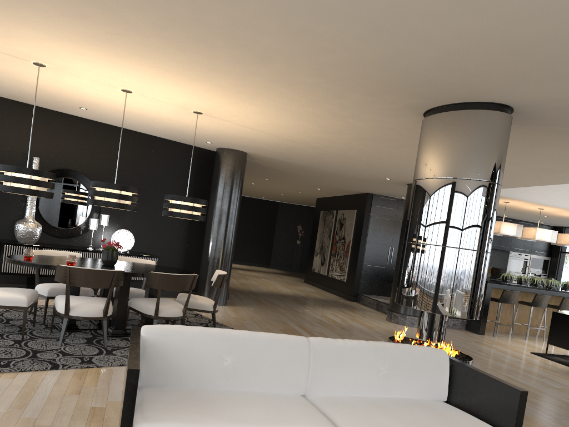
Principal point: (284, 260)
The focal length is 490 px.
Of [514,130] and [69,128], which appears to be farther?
[69,128]

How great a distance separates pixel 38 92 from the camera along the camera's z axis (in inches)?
244

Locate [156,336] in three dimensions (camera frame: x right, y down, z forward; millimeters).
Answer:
(-685, 407, 2624)

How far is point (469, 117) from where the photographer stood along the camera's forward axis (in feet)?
13.8

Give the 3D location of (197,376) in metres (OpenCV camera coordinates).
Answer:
(-0.47, 0.63, 2.67)

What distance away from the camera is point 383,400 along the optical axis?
2908 millimetres

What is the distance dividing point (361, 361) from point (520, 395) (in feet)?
2.86

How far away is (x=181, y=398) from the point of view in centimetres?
245

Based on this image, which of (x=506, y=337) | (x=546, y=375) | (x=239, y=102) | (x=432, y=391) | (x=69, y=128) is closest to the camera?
(x=432, y=391)

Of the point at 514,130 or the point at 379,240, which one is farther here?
the point at 379,240

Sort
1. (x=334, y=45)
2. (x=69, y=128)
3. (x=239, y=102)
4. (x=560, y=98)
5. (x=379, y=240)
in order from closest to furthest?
(x=334, y=45), (x=560, y=98), (x=239, y=102), (x=69, y=128), (x=379, y=240)

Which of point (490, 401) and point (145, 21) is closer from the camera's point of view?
point (490, 401)

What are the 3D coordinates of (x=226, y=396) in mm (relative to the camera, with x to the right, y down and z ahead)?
(-303, 714, 2583)

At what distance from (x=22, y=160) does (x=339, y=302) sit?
7349 millimetres

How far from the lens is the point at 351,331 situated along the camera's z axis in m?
7.96

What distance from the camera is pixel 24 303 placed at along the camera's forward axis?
476cm

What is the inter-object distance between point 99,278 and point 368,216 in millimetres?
8438

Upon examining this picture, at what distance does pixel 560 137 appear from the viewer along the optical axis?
4.87 m

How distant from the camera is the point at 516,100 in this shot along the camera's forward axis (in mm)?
4008

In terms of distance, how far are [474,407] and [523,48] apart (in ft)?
7.26

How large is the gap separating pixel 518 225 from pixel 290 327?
5.58m

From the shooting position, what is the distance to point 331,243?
14013 millimetres

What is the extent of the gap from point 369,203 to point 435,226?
7.93 metres
